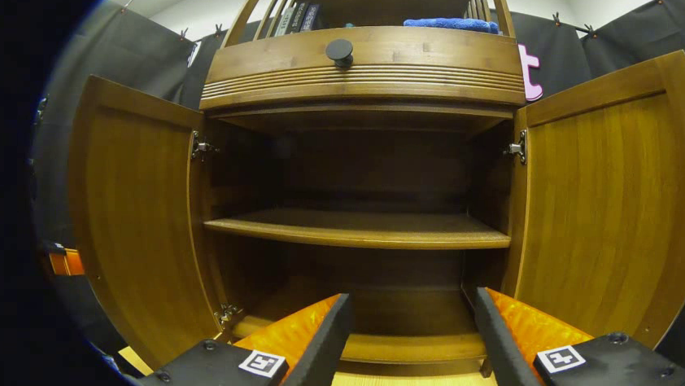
1. Estimate depth: point x=440, y=326.
About 52.2 cm.
2. camera to the blue cloth near x=451, y=24 distance pls
It's roughly 33.2 cm from the lens.
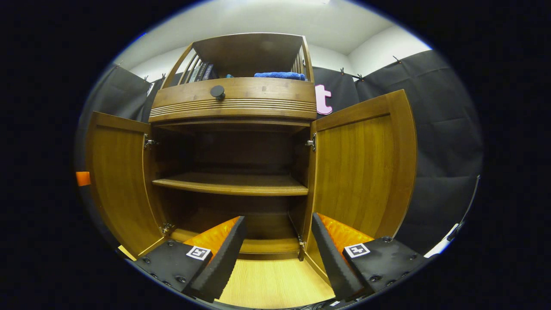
3. Estimate depth: the black knob near x=217, y=91.
About 29.1 cm.
4. camera to the bare inner shelf near x=232, y=184 distance pls
It's roughly 43.2 cm from the lens.
